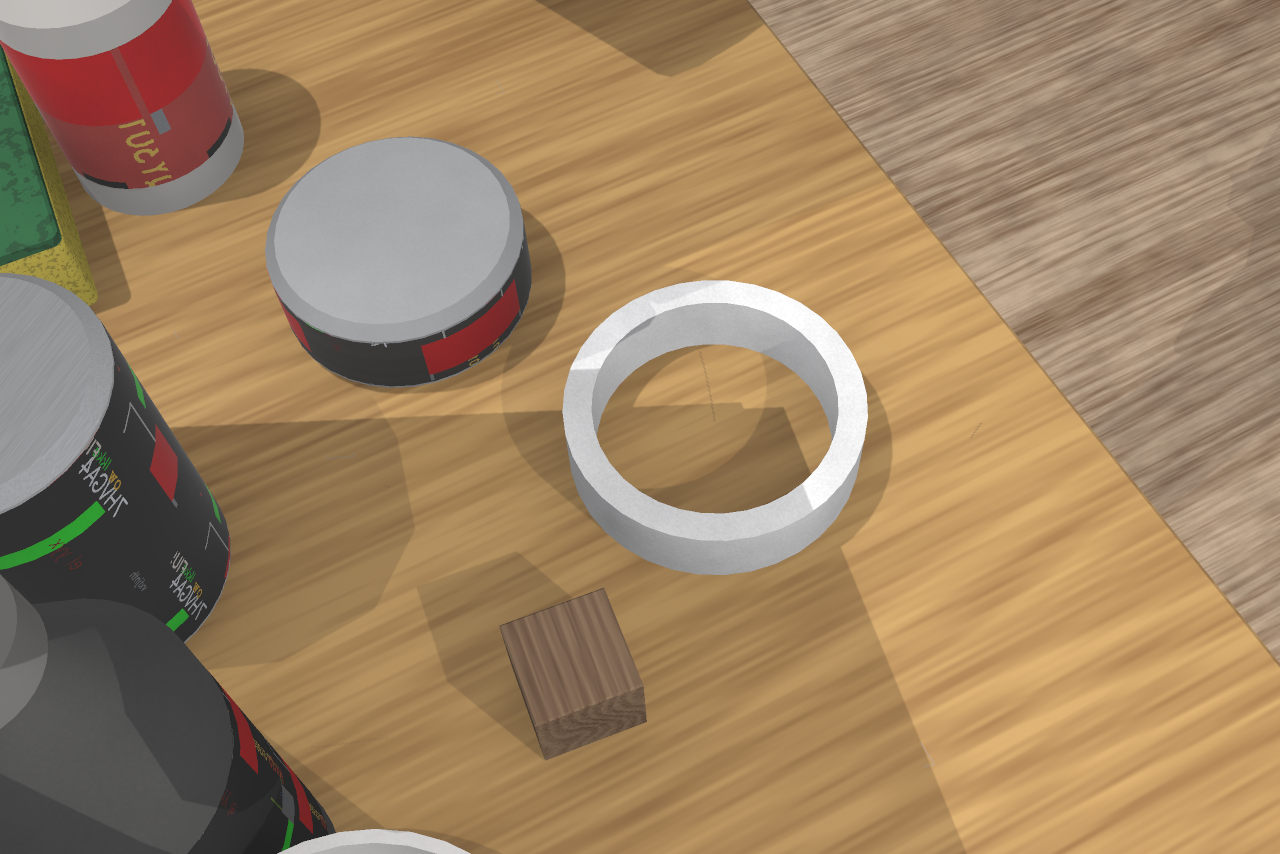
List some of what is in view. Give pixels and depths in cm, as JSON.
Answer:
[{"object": "cube", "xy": [575, 673], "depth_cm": 38.1}]

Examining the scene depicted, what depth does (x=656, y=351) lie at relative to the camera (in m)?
0.466

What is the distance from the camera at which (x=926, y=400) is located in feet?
1.500

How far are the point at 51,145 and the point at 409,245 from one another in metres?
0.171

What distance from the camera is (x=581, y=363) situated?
1.444 feet

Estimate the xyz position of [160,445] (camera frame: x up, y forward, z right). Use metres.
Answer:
(-0.005, 0.376, -0.129)

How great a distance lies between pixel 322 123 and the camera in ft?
1.731

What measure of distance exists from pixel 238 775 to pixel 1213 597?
285mm

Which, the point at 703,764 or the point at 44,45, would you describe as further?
the point at 44,45

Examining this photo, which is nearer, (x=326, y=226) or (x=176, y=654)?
(x=176, y=654)

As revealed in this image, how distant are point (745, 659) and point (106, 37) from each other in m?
0.276

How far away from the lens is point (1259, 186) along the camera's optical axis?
157.6 centimetres

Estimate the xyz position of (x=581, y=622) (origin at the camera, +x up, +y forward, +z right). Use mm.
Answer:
(-54, 388, -16)

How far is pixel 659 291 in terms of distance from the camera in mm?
453

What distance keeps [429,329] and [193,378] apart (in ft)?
0.299

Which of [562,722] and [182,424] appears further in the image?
[182,424]

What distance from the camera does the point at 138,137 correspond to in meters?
0.475

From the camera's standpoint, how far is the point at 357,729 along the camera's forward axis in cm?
40.7
